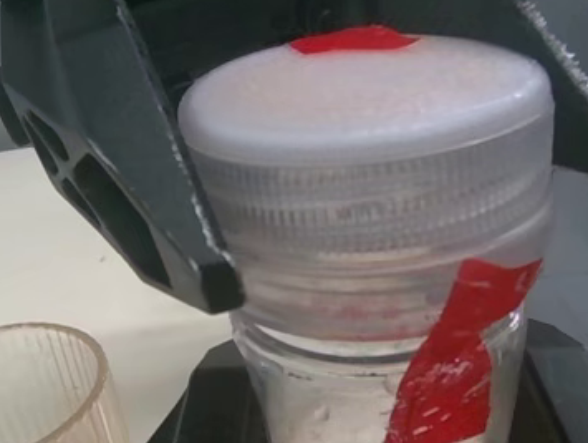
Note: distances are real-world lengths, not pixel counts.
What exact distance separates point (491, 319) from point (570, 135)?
0.02 meters

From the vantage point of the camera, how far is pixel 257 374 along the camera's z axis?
63 mm

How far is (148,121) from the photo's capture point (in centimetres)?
6.6

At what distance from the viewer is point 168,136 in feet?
0.21

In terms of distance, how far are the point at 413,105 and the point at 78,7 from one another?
5.2 cm

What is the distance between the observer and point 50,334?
21.5cm

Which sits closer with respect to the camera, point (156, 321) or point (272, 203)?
point (272, 203)

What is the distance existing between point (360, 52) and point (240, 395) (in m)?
0.04

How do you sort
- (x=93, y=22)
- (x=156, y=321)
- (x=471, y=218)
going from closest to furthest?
(x=471, y=218), (x=93, y=22), (x=156, y=321)

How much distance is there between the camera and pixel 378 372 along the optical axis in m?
0.06

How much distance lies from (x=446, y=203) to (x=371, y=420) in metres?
0.02

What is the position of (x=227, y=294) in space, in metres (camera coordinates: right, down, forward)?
(-0.006, 0.007, 0.058)

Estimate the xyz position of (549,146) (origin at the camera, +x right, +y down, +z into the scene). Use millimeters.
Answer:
(24, -7, 61)

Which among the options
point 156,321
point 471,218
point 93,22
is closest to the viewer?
point 471,218

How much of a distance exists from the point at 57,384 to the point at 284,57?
180 mm

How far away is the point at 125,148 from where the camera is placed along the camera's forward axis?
0.211 feet

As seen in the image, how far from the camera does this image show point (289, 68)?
7.0cm

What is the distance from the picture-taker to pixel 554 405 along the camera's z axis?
5.9cm

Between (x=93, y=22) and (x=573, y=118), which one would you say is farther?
(x=93, y=22)

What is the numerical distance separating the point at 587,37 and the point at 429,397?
0.04 meters

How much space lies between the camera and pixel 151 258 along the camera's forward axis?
0.07m

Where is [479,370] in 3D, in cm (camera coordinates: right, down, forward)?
(1.8, 1.4, 6.1)
